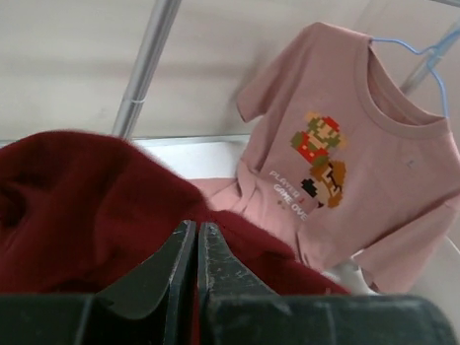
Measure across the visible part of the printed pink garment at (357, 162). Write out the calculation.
Actual span ≈ 47.2 cm
Endpoints: (241, 92), (453, 221)
Span in the image = √((453 - 241)² + (221 - 92)²) = 248 px
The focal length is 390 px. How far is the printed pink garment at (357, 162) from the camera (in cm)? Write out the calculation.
Depth = focal length · actual span / span in the image = 390 · 47.2 / 248 = 74.2 cm
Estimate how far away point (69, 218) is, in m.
0.19
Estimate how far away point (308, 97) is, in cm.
73.8
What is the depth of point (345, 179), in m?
0.72
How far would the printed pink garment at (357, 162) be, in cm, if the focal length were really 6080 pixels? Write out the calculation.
Depth = focal length · actual span / span in the image = 6080 · 47.2 / 248 = 1157.2 cm
